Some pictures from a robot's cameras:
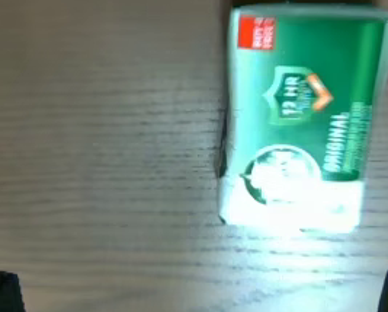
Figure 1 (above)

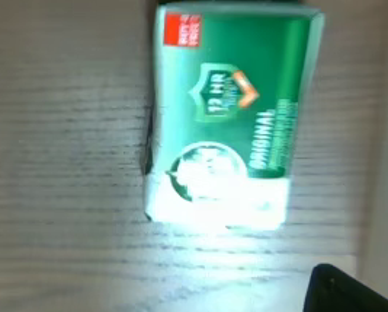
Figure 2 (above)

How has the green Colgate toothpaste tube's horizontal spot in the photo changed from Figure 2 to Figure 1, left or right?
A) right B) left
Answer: A) right
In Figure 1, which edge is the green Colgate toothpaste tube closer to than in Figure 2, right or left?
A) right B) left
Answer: A) right
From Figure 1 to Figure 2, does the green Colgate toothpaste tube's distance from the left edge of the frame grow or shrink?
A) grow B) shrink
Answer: B) shrink
